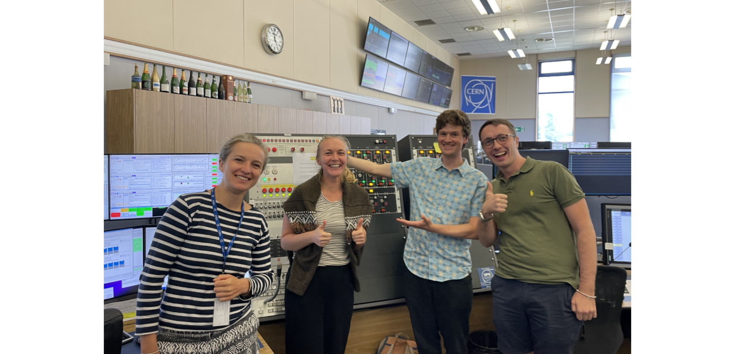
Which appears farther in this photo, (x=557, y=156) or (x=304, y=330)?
(x=557, y=156)

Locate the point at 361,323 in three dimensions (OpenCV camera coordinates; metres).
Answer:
(-0.04, 0.92, 2.68)

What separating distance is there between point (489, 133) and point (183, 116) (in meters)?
2.85

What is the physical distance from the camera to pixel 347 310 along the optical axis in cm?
206

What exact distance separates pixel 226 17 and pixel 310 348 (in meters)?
4.09

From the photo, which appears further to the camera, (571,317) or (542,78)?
(542,78)

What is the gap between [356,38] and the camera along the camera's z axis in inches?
295

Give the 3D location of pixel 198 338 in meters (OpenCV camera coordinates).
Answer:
(-0.57, 0.54, 1.43)

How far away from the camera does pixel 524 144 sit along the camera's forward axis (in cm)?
452

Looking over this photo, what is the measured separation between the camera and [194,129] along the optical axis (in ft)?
12.8

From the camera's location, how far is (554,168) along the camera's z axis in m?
1.96

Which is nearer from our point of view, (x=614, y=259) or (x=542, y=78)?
(x=614, y=259)

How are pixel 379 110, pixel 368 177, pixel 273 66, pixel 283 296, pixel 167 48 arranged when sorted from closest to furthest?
1. pixel 283 296
2. pixel 368 177
3. pixel 167 48
4. pixel 273 66
5. pixel 379 110

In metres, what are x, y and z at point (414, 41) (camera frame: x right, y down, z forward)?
(1.08, -3.17, 9.93)

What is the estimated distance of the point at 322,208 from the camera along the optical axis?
6.69 feet

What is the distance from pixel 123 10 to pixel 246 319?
340cm

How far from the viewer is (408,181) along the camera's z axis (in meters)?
2.35

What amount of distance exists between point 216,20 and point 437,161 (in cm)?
359

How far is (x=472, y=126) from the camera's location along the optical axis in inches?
515

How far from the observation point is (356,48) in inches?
298

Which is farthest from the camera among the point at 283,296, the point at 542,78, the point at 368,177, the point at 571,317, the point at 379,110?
the point at 542,78

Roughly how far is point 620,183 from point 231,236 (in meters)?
2.94

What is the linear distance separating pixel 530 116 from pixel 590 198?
9.75 m
